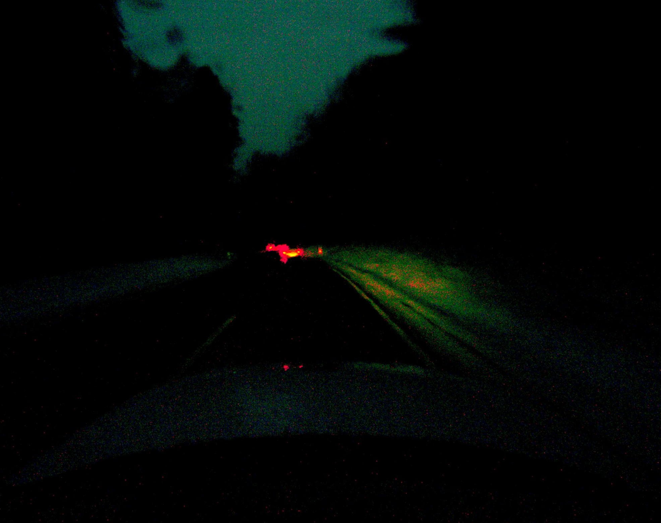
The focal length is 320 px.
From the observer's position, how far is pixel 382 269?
14.4 m

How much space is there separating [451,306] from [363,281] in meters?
4.92

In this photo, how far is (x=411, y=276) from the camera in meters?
11.1

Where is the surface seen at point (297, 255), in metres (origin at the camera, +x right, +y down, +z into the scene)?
(-2.82, -0.49, 27.21)

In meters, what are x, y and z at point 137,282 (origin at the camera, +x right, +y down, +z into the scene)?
(-6.54, 0.73, 10.69)

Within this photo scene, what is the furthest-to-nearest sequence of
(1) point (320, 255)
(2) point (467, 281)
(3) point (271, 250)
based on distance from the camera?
(3) point (271, 250), (1) point (320, 255), (2) point (467, 281)

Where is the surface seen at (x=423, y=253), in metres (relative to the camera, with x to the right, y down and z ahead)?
(3.65, -0.32, 12.99)

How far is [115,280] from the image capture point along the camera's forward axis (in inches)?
432

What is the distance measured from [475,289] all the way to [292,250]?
20.9 m

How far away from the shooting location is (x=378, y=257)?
18.0 m

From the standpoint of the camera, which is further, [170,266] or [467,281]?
[170,266]

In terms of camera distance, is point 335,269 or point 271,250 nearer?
point 335,269

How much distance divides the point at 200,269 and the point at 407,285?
1172 cm

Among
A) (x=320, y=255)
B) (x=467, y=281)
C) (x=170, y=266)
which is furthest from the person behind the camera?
(x=320, y=255)

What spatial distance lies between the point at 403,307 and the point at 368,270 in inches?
304

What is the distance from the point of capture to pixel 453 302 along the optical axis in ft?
24.1

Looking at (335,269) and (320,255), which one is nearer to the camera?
(335,269)

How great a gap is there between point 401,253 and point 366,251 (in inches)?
293

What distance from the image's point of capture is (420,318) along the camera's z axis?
20.1 ft

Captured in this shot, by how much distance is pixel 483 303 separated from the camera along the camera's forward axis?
260 inches

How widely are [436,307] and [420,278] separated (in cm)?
342

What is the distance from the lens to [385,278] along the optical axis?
482 inches

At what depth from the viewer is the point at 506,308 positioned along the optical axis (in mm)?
6030
